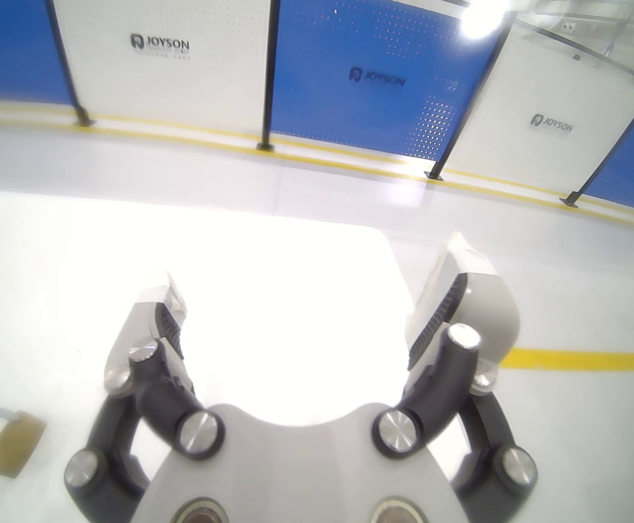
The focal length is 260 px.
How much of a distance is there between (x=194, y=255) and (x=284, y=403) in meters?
0.233

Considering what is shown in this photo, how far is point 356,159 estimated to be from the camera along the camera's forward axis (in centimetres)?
220.1

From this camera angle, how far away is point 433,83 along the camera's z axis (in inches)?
70.74

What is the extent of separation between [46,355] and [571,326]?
6.454 ft

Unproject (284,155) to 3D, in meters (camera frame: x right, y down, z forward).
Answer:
(-0.260, -0.837, 2.067)

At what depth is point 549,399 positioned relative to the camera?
3.425ft

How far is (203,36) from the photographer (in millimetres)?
1589

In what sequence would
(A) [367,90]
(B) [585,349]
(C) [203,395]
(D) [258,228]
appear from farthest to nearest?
(A) [367,90]
(B) [585,349]
(D) [258,228]
(C) [203,395]

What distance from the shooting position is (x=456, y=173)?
2.293 metres

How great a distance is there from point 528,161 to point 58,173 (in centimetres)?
348.4

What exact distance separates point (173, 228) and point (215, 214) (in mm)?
70

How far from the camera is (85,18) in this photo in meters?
1.467

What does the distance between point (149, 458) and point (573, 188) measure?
341.8cm

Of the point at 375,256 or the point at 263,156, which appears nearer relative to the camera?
the point at 375,256

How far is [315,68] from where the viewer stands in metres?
1.733

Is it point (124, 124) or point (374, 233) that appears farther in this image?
point (124, 124)

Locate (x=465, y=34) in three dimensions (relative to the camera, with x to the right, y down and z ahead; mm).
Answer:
(955, -1454, 1590)

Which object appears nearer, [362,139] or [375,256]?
[375,256]

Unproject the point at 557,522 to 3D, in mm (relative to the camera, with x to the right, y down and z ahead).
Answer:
(760, 823, 745)

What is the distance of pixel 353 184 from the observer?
1.929 m

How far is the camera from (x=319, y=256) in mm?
410

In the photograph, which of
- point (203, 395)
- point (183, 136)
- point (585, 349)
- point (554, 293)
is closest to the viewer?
point (203, 395)

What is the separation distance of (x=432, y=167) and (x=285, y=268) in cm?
226.3
